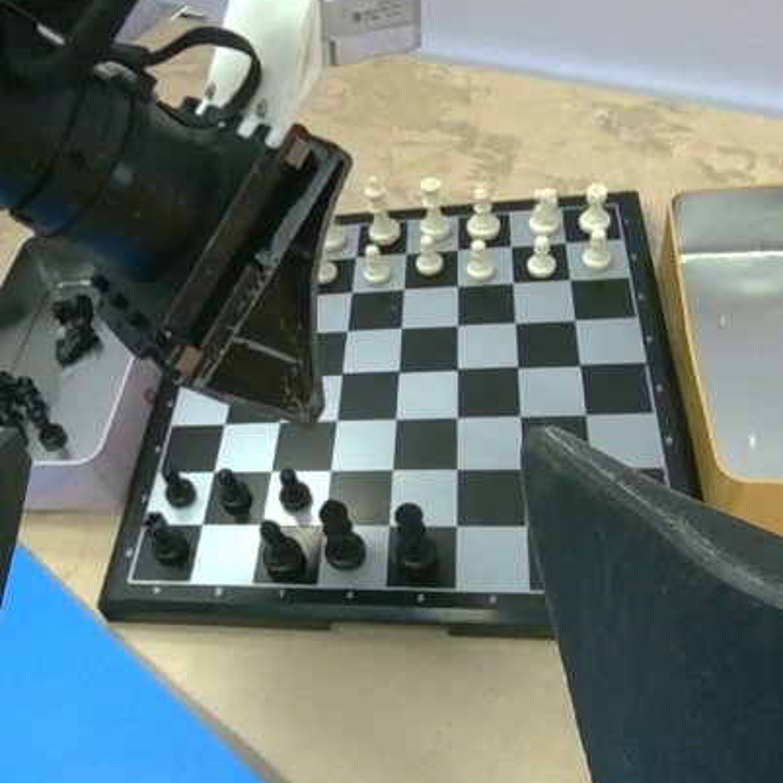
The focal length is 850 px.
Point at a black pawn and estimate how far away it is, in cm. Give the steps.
Position in the image: (341, 544)
Edges: (339, 504), (347, 569)
Apparent span = sqrt((347 - 339)**2 + (569 - 504)**2) = 65 px
Actual span ~ 3.0 cm
Distance = focal length * actual span / apparent span = 850 * 3.0 / 65 = 39.2 cm
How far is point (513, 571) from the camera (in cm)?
37.4
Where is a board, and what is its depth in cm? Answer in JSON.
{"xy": [462, 363], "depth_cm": 45.9}
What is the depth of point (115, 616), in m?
0.414
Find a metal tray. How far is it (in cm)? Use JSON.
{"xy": [90, 476], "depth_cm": 43.8}
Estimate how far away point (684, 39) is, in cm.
59.0
